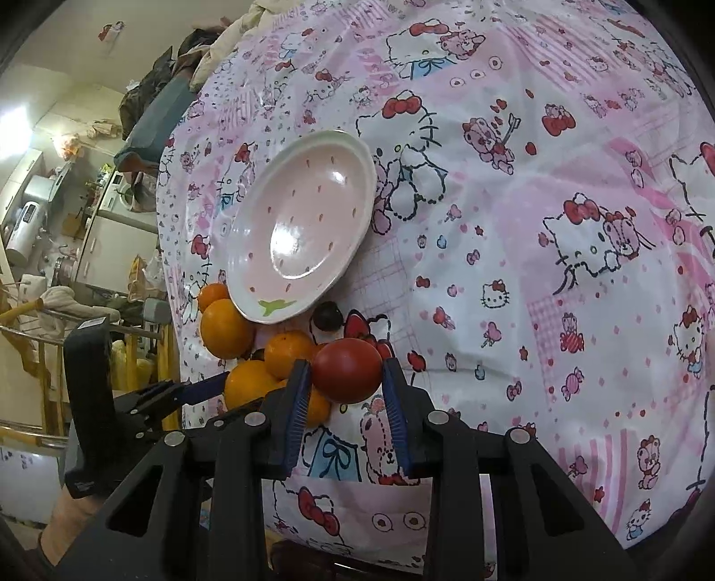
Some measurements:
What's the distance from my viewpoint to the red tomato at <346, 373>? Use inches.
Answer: around 4.4 in
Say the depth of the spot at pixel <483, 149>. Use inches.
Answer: around 6.5 in
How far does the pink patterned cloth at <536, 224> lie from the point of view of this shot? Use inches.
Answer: around 5.2 in
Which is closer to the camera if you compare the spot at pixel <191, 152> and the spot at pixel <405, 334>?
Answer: the spot at pixel <405, 334>
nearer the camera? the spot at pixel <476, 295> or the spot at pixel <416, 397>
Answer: the spot at pixel <416, 397>
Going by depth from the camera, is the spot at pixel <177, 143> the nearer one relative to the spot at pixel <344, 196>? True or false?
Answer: false
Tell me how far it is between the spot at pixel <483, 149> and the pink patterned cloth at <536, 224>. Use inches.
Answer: around 3.0 in
